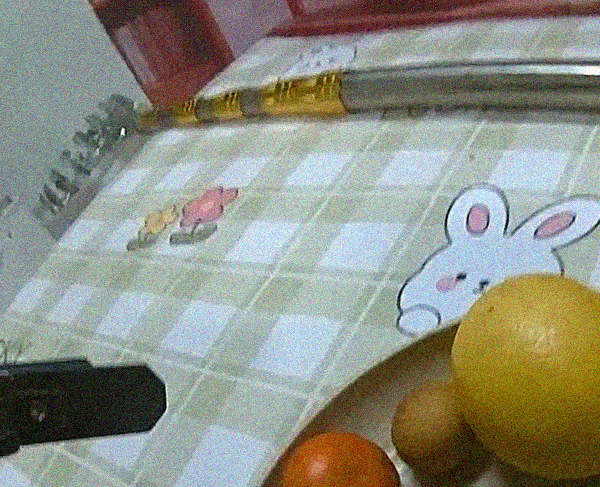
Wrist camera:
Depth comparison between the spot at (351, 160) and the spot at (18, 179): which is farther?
spot at (18, 179)

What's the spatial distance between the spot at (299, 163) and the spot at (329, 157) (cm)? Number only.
2

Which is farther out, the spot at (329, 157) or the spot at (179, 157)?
spot at (179, 157)

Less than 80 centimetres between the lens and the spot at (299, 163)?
Yes

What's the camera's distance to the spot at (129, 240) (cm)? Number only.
43

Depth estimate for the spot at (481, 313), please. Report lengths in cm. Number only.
17

